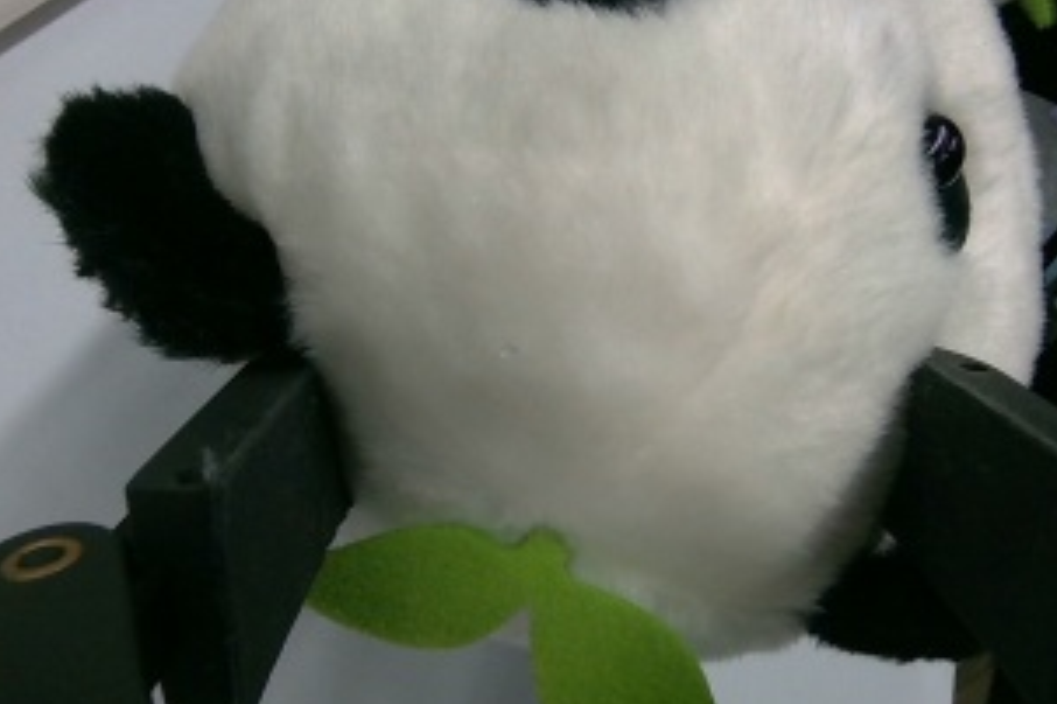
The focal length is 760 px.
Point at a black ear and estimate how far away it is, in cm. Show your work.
Pixel: (180, 257)
Edge pixels: (73, 95), (239, 359)
Size in pixels = sqrt((239 - 73)^2 + (359 - 95)^2) = 312 px
Physical size: about 3.1 cm
Depth = focal length * physical size / size in pixels = 760 * 3.1 / 312 = 7.6 cm
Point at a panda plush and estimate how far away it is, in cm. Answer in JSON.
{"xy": [575, 166], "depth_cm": 7.1}
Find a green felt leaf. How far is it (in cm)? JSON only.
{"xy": [421, 586], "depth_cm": 8.4}
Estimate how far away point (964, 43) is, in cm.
8.7
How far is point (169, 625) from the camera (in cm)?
6.3
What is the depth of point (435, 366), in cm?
7.9
